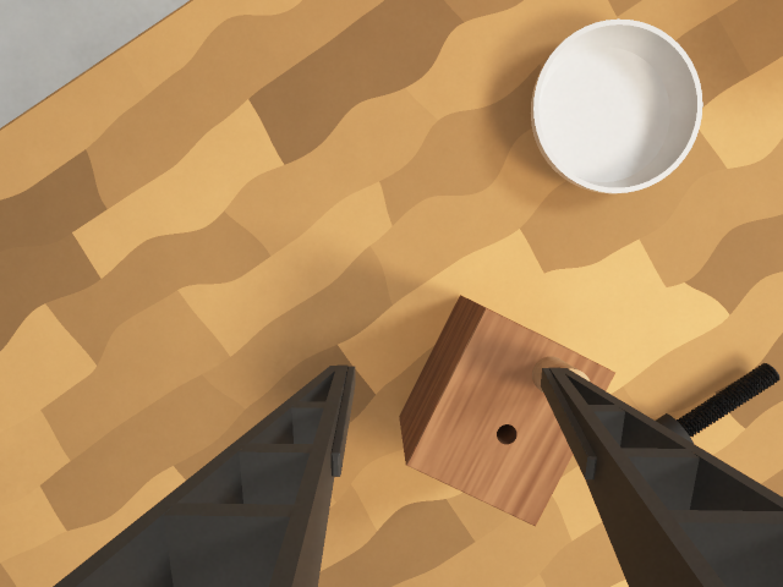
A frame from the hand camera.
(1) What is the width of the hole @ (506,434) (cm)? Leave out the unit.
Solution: 1
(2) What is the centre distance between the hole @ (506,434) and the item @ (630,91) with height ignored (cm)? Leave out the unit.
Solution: 16
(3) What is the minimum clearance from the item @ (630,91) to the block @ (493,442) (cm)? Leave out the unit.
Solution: 8
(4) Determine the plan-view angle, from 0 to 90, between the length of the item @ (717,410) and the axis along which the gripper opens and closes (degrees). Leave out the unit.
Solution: 34
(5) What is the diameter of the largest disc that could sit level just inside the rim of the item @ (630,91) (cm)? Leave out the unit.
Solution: 8
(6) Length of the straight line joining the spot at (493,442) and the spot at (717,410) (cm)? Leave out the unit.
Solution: 14
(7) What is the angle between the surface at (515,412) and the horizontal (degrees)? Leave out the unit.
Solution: 0
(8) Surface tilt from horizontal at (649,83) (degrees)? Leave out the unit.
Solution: 0
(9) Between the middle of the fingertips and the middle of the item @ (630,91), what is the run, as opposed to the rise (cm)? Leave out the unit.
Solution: 15
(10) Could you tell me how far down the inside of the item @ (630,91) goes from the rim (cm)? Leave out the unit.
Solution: 2
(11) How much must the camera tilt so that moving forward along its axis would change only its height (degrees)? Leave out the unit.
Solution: 4
